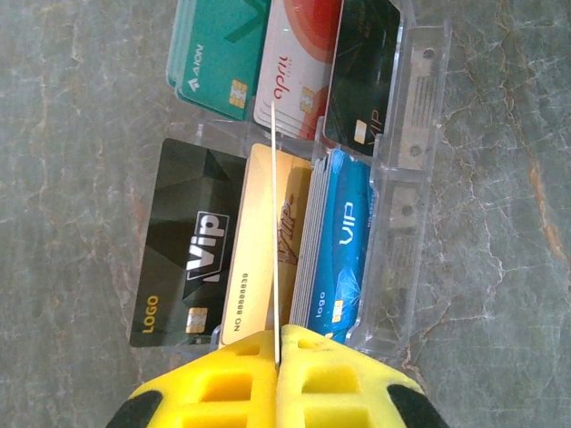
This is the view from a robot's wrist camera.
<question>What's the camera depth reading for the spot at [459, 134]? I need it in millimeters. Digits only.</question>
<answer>214</answer>
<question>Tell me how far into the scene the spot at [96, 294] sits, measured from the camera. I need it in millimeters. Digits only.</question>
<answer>281</answer>
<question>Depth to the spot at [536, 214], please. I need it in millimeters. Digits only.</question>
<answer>199</answer>
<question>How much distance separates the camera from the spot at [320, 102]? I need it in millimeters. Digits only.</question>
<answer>175</answer>
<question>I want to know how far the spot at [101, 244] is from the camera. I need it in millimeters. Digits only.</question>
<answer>284</answer>
